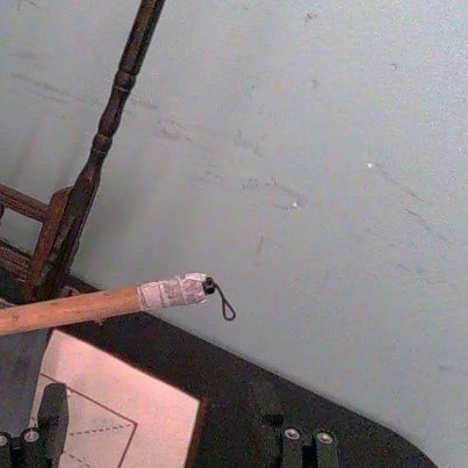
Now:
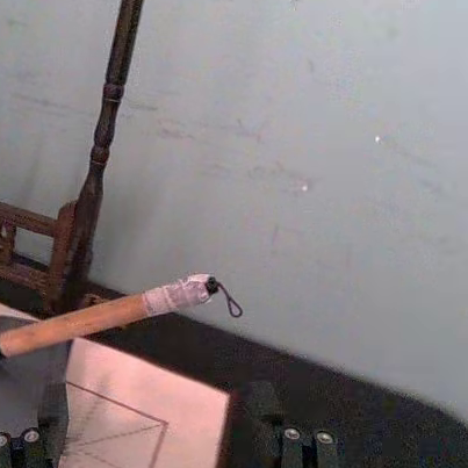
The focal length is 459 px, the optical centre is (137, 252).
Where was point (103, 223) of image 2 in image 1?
[90, 216]
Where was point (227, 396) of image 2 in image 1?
[197, 402]
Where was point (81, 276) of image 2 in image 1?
[66, 265]
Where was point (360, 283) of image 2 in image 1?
[337, 304]
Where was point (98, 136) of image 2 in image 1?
[103, 124]
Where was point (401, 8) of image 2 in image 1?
[408, 41]
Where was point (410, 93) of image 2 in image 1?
[407, 124]
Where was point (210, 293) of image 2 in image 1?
[206, 293]
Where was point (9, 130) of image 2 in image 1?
[4, 110]
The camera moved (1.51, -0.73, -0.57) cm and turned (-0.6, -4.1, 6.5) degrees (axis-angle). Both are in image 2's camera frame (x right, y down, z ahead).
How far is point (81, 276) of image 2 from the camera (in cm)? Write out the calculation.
In image 1: (66, 265)
Lens distortion: small
With the camera's turn undone = (66, 265) rotated by (0.6, 4.1, -6.5) degrees = (101, 266)
Parallax in x = 101 - 81 = 20 px
Pixels from centre = 101 - 137 = -36 px
Depth = (focal length * move right - pixels from centre * move ahead) / parallax = (459 * 1.51 - (-36) * (-0.57)) / 20 = (693.09 - 20.52) / 20 = 672.57 / 20 = 33.6 cm
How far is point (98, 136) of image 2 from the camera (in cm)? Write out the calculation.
In image 1: (103, 124)
Lens distortion: small
With the camera's turn undone = (103, 124) rotated by (0.6, 4.1, -6.5) degrees = (121, 122)
Parallax in x = 121 - 98 = 23 px
Pixels from centre = 121 - 137 = -16 px
Depth = (focal length * move right - pixels from centre * move ahead) / parallax = (459 * 1.51 - (-16) * (-0.57)) / 23 = (693.09 - 9.12) / 23 = 683.97 / 23 = 29.7 cm
